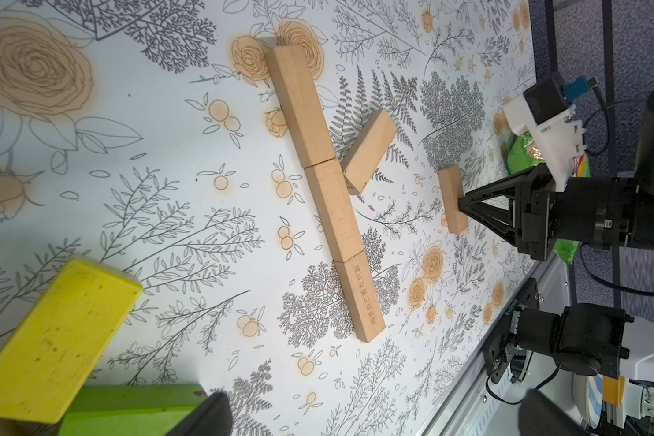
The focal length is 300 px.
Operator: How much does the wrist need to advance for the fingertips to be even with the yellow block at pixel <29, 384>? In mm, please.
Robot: 18 mm
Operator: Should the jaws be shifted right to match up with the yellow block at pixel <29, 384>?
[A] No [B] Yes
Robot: A
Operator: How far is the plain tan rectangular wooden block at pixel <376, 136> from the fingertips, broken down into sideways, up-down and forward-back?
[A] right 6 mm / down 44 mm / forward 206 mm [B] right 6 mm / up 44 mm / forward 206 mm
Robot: B
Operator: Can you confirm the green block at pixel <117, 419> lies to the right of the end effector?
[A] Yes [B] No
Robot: B
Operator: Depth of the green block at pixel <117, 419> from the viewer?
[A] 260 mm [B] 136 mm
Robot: B
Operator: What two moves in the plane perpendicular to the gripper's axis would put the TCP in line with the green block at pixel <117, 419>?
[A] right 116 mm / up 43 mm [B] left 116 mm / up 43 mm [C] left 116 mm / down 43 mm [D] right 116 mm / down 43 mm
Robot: C
